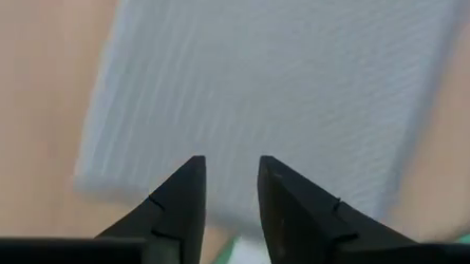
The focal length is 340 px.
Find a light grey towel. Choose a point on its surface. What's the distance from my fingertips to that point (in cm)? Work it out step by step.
Where the fingertips would meet: at (234, 174), depth ≈ 11.0 cm
Light grey towel: at (282, 32), depth ≈ 19.0 cm
Forward = object depth − fingertip depth = 19.0 − 11.0 = 8.0 cm
Right of the fingertips ≈ 3.4 cm
Down from the fingertips ≈ -6.5 cm
Straight-line distance = √(forward² + right² + down²) = √(8.0² + 3.4² + (-6.5)²) = 10.9 cm
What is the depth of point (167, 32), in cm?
19.4
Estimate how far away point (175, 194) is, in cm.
7.6
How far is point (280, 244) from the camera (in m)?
0.083
